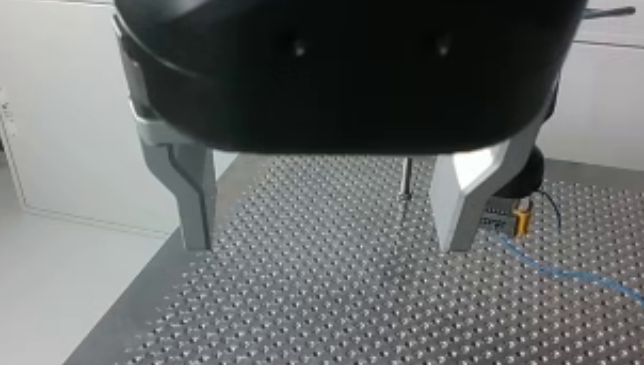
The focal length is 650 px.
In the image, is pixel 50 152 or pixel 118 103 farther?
pixel 50 152

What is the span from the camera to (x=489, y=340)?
63.3 cm

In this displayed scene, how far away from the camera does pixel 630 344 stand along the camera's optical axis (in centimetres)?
63.3

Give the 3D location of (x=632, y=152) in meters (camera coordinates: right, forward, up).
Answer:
(0.632, 1.376, 0.060)

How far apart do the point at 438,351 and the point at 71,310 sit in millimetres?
1294

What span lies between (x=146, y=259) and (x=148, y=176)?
0.797ft

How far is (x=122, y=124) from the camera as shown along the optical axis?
174.5 cm

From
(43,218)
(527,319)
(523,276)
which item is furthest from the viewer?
(43,218)

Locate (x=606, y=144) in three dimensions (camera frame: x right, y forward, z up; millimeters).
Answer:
(583, 1380, 78)

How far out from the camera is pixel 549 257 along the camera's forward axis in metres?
0.751

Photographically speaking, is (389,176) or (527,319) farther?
(389,176)

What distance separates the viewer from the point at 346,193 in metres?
0.863

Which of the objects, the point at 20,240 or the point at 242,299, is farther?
the point at 20,240

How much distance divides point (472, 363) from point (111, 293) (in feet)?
4.309

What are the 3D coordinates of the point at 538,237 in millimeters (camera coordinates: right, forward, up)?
(254, 781, -66)

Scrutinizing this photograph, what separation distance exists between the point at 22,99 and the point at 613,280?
1.610m

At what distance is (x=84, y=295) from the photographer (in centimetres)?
169.9

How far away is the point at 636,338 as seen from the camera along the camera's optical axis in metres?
0.641

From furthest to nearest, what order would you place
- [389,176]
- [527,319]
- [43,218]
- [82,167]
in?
[43,218]
[82,167]
[389,176]
[527,319]

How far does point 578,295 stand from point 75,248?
155.2 cm

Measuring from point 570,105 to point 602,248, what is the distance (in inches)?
26.14

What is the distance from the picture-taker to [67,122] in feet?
5.867

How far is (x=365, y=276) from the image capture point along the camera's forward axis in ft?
2.339
